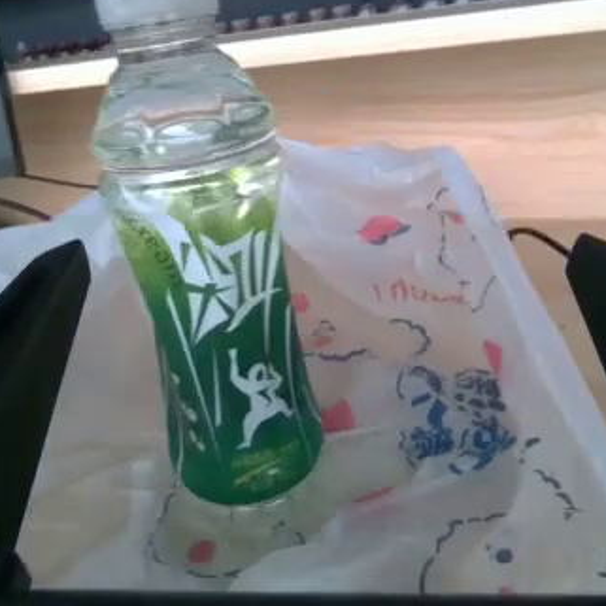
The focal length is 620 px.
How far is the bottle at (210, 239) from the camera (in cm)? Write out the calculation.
Physical span ≈ 5.8 cm
Opposite edges: (125, 252), (280, 229)
Span in pixels = √((280 − 125)² + (252 − 229)²) = 157 px
Depth = focal length × physical span / span in pixels = 620 × 5.8 / 157 = 22.9 cm
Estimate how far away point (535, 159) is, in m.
0.517
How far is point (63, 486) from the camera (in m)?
0.294
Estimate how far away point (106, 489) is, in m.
0.298
